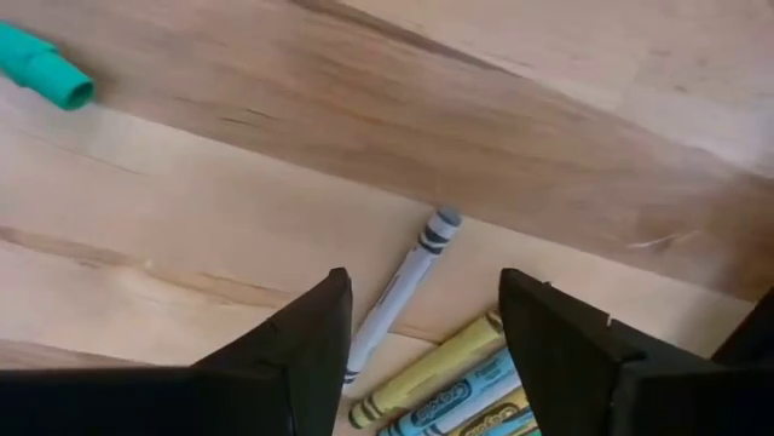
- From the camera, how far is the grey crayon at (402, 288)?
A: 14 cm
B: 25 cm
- A
